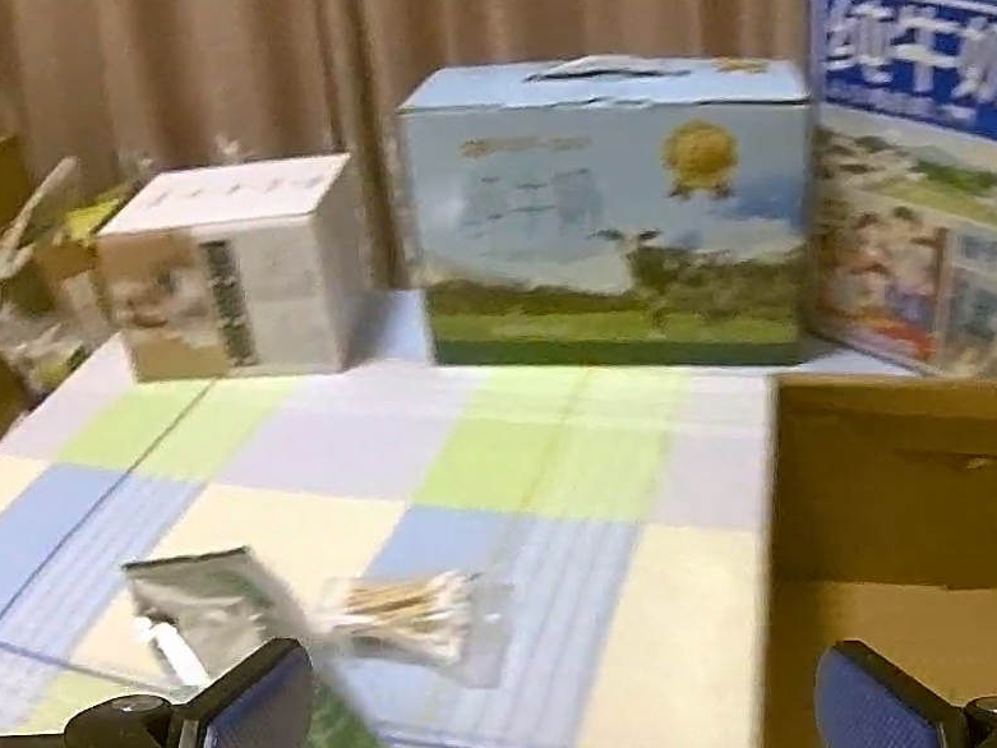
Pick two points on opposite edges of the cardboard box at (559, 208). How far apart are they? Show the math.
Actual size ≈ 26.3 cm
Opposite edges: (412, 208), (804, 210)
Size in pixels = √((804 - 412)² + (210 - 208)²) = 392 px
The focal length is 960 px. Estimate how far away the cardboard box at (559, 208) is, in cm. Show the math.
Depth = focal length × actual size / size in pixels = 960 × 26.3 / 392 = 64.4 cm
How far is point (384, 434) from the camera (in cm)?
63.7
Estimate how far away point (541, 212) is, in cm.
63.0
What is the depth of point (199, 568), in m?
0.484
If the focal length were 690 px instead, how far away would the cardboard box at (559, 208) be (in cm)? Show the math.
Depth = focal length × actual size / size in pixels = 690 × 26.3 / 392 = 46.3 cm
